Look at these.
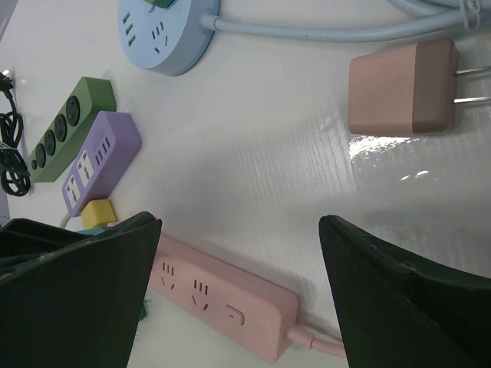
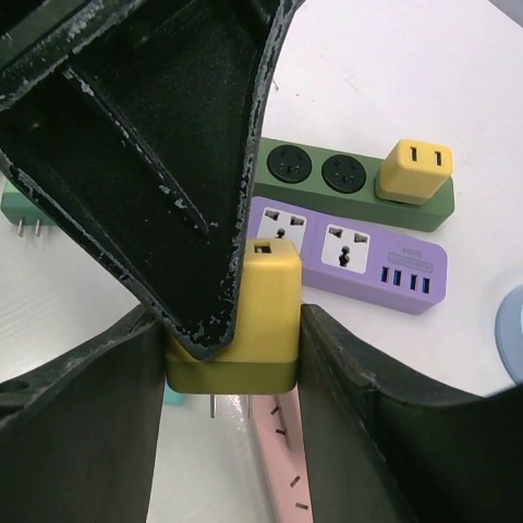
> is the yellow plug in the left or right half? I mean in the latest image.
right
